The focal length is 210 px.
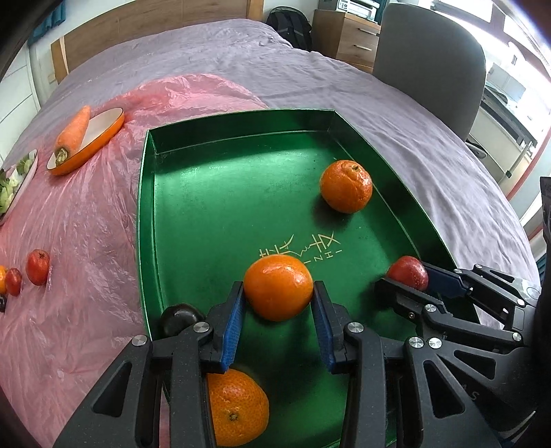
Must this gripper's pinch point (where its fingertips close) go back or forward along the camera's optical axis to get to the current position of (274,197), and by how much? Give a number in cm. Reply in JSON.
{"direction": "forward", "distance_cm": 4.3}

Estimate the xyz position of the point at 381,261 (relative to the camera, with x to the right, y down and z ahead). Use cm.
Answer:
(8.3, 2.3, 15.3)

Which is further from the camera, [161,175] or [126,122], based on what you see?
[126,122]

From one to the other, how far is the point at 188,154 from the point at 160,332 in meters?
0.167

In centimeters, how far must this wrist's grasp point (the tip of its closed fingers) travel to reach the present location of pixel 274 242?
3.4

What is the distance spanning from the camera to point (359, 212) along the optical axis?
177 millimetres

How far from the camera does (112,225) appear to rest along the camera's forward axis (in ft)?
0.448

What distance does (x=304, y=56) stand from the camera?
560 mm

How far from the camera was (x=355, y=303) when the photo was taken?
0.437 feet

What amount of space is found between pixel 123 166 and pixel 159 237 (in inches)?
4.28

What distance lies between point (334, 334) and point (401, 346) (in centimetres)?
2.9

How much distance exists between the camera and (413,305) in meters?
0.099

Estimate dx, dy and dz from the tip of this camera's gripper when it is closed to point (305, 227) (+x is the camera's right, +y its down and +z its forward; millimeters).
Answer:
(23, -39, 31)

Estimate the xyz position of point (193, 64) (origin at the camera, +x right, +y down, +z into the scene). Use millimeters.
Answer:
(-240, -484, 431)

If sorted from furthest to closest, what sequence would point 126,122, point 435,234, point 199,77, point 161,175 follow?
point 199,77 > point 126,122 > point 161,175 > point 435,234

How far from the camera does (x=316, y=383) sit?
103 millimetres

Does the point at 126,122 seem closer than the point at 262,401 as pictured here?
No

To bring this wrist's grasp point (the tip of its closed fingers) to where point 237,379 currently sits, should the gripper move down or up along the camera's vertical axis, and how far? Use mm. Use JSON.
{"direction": "down", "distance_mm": 32}

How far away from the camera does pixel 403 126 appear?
288 millimetres

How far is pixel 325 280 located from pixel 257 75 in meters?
0.444

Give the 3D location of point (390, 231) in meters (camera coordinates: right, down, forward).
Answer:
(0.102, -0.001, 0.170)

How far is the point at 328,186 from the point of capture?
0.157 metres

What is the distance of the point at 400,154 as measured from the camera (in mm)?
233

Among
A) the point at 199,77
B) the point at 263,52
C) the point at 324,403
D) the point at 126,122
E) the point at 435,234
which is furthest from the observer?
the point at 263,52

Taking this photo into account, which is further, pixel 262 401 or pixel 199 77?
pixel 199 77

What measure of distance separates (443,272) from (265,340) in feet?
0.444

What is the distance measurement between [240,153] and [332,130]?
12.1 cm
